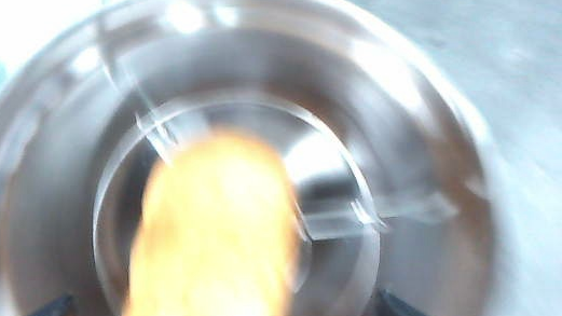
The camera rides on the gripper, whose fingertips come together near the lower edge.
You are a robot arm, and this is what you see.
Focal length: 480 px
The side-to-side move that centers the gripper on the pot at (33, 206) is 65 mm to the left.
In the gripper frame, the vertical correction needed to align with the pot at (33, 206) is 8 mm up.
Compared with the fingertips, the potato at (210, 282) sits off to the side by 5 mm to the left.
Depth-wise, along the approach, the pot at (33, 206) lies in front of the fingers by 48 mm.
